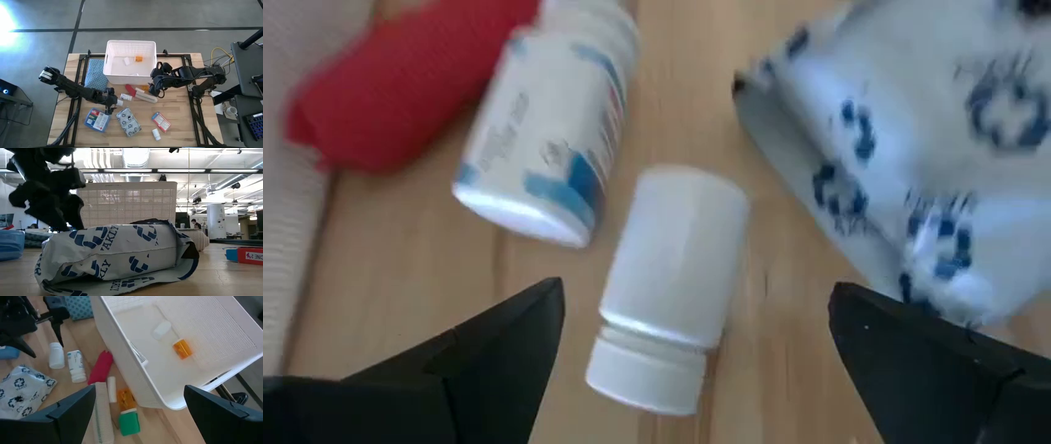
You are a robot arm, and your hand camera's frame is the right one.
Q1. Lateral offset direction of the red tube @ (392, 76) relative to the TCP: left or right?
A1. Left.

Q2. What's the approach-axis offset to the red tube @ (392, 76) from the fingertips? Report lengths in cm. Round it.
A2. 7 centimetres.

